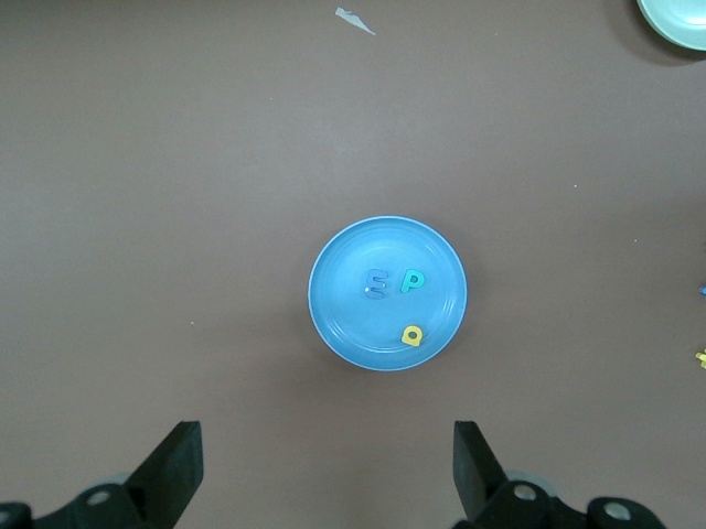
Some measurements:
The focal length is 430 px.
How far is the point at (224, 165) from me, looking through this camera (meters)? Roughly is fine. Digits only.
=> 0.53
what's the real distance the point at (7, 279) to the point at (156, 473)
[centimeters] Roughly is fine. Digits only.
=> 58
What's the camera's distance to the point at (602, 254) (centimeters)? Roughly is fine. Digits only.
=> 55
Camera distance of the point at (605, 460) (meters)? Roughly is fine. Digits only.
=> 0.59
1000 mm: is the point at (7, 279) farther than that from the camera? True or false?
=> False.
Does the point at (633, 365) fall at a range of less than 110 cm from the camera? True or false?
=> True.
